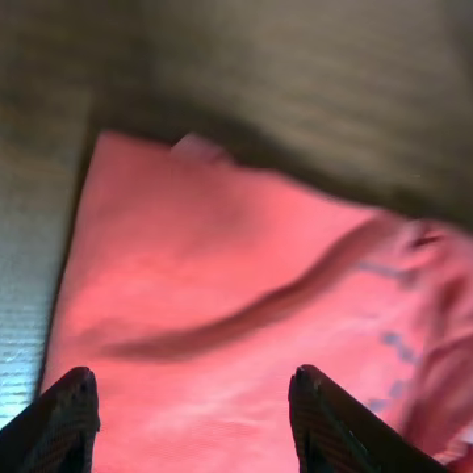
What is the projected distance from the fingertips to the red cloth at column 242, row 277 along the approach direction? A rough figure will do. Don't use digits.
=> nine centimetres
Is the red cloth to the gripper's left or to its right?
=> right
